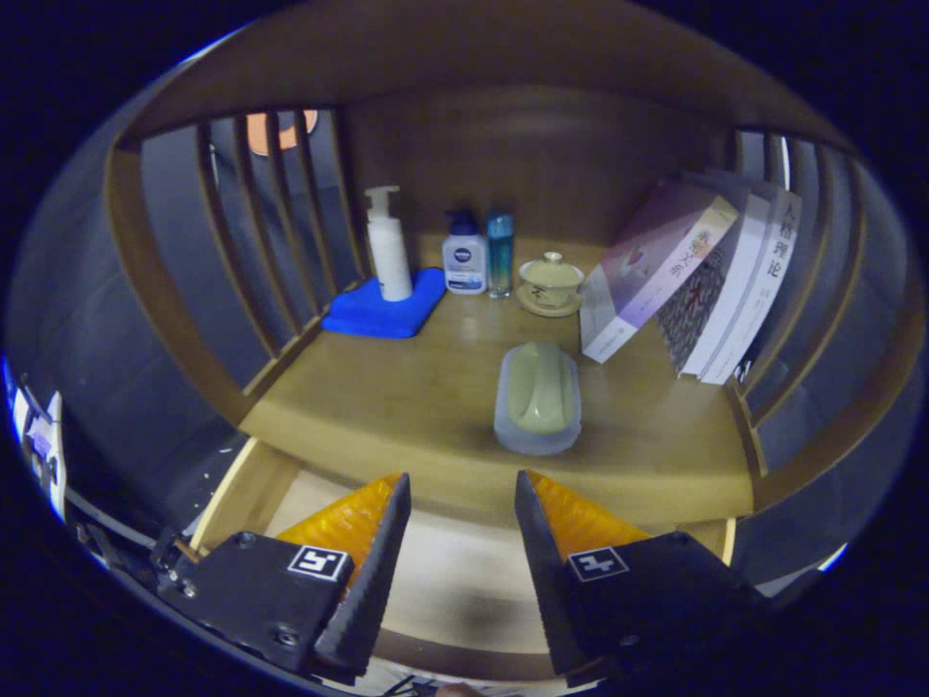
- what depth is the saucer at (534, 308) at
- I'd estimate 0.386 m.
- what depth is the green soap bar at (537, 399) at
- I'd estimate 0.228 m.
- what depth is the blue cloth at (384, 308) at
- I'd estimate 0.387 m.
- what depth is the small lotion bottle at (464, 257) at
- I'd estimate 0.400 m.
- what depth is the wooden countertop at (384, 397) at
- I'd estimate 0.300 m.
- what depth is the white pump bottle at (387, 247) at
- I'd estimate 0.378 m.
